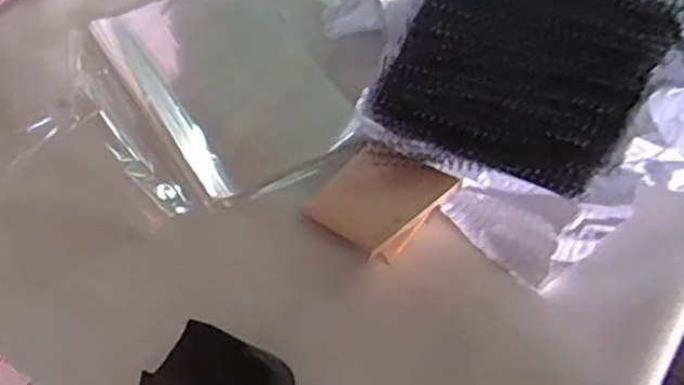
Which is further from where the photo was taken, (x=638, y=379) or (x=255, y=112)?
(x=255, y=112)

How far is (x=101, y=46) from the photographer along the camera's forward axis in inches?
24.68

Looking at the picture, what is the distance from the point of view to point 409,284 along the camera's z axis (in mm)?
495

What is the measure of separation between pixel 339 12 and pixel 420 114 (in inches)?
6.71

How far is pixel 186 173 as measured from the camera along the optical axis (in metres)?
0.54

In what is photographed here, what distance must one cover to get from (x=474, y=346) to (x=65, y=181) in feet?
1.08

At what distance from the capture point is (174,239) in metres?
0.50

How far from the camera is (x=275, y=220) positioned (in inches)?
20.33

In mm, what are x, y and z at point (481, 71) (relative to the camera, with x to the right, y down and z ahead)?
(102, -90, 545)

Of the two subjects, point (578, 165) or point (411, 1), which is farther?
point (411, 1)

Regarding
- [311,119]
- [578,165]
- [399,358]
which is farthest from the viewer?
[311,119]

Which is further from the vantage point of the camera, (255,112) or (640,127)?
(255,112)

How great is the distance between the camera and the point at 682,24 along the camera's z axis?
549 millimetres

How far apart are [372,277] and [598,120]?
191 millimetres

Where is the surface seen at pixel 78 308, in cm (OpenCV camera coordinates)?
(-18.7, 8.3, 46.7)

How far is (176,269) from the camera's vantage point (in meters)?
0.48

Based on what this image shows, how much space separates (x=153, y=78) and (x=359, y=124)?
0.644 feet

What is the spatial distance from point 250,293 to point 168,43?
0.27 meters

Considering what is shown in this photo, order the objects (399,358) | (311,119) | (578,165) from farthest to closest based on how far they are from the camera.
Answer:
(311,119) → (578,165) → (399,358)

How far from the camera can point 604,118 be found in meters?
0.52

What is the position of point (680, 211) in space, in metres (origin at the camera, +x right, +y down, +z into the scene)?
(0.228, 0.014, 0.523)

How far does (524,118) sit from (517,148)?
24 mm

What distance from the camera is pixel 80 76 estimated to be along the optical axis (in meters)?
0.59
